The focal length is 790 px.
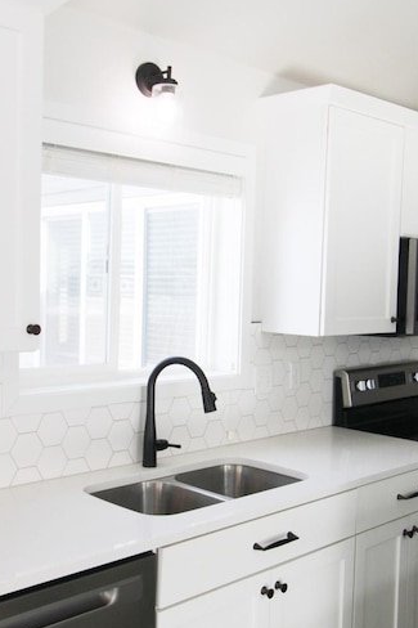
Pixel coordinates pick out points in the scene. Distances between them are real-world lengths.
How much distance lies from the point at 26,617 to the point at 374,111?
226cm

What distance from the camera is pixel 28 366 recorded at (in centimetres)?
247

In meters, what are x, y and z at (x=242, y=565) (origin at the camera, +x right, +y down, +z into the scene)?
(0.09, 0.69, 2.14)

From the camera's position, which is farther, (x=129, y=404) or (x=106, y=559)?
(x=129, y=404)

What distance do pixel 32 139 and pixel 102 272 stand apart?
768 mm

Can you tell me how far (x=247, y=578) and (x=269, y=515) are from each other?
0.18 m

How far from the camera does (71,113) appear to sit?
7.85ft

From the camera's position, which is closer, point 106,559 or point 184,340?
point 106,559

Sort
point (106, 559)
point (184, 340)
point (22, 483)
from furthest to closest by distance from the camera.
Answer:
point (184, 340)
point (22, 483)
point (106, 559)

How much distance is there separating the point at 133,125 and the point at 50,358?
802 millimetres

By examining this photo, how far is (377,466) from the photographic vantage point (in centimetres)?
272

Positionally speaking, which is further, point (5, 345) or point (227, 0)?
point (227, 0)

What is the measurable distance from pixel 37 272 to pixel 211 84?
124cm

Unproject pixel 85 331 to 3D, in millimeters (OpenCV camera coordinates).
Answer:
(-411, 59, 2617)

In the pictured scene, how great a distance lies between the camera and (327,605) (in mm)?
2467

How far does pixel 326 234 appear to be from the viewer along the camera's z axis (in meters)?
2.89

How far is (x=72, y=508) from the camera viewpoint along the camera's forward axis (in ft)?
6.84

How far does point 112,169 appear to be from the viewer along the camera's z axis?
2553 millimetres

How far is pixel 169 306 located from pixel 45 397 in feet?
2.46

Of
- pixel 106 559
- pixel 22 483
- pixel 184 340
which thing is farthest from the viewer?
pixel 184 340

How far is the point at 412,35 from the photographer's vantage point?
3139 mm

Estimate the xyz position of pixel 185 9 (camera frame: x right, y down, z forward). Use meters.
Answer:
(-0.08, -0.98, 2.57)

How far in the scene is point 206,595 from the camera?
2.04m
